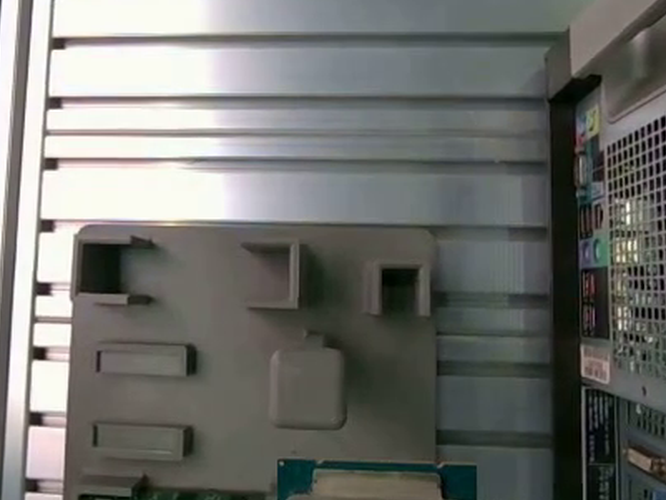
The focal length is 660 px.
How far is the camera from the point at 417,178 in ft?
1.316

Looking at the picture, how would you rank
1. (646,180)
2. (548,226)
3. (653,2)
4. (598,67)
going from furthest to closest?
(548,226) → (598,67) → (646,180) → (653,2)

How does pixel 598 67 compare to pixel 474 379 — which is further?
pixel 474 379

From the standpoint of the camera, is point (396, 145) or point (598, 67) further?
point (396, 145)

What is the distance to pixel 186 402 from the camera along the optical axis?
38.6 cm

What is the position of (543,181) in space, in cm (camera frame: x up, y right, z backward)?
(4.1, 12.5, -40.1)

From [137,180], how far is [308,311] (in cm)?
13.5

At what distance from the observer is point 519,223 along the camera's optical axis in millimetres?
399

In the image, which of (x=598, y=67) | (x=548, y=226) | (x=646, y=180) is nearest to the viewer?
(x=646, y=180)

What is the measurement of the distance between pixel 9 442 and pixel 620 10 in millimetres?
406

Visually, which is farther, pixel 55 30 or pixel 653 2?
pixel 55 30

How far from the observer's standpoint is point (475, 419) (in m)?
0.392

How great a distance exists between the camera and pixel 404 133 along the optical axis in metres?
0.403

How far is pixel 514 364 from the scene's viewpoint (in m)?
0.395

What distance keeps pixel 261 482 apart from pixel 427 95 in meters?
0.251

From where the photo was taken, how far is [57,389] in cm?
39.5

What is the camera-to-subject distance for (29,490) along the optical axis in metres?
0.393

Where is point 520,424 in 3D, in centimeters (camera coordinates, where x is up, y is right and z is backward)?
(-10.0, 10.8, -39.2)

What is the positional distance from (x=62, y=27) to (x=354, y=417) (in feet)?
1.009

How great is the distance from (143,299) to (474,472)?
0.270 m

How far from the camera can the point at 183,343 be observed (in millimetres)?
388

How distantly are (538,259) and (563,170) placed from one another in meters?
0.054

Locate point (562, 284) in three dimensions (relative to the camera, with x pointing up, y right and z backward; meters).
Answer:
(-0.019, 0.128, -0.380)
